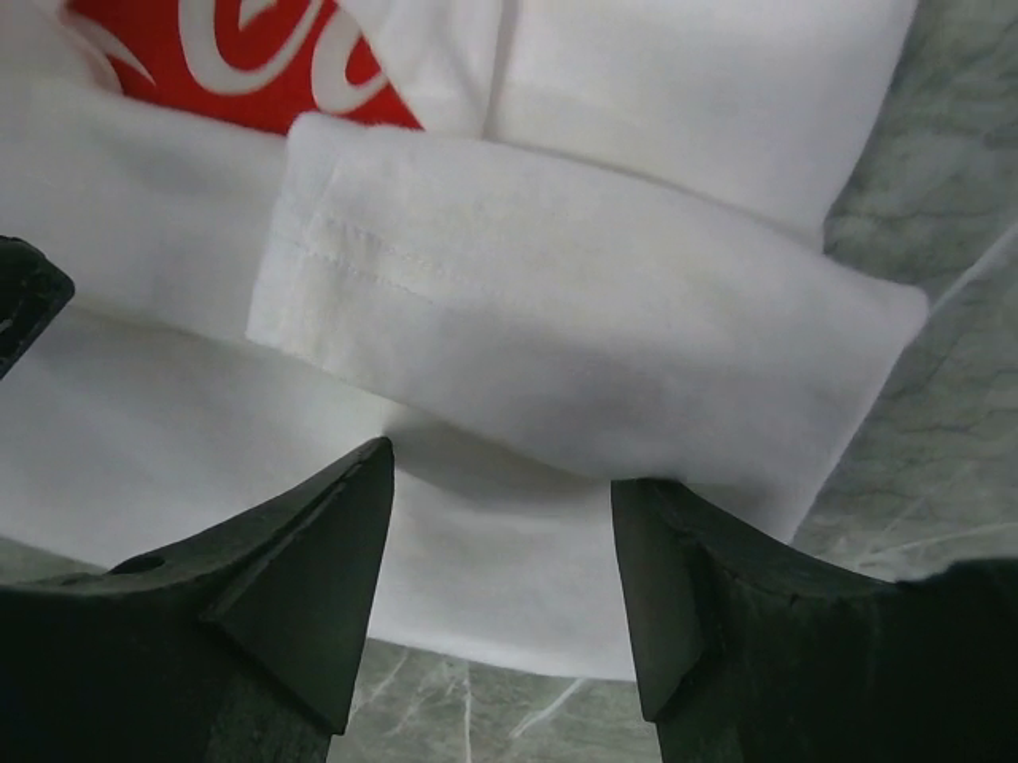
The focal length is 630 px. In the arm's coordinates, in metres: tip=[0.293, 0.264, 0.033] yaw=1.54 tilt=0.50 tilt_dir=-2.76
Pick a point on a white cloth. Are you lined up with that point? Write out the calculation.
White cloth: pixel (156, 429)
Going straight down, the gripper lands at: (499, 455)
Error right in the picture ≈ -0.090 m
Error up in the picture ≈ 0.000 m
Picture right, in the arm's axes = (cos(yaw), sin(yaw)) = (cos(1.54), sin(1.54)) = (0.031, 1.000)
Picture up, in the arm's axes = (-sin(yaw), cos(yaw)) = (-1.000, 0.031)
Move = error right × picture right + error up × picture up = -0.090 × (0.031, 1.000) + 0.000 × (-1.000, 0.031) = (-0.003, -0.090) m
Target = tip + move = (0.293, 0.264) + (-0.003, -0.090) = (0.290, 0.174) m
Distance to move = √((-0.003)² + (-0.090)²) = 0.090 m
Lined up (within 0.02 m)? 0.090 ≥ 0.02, so no
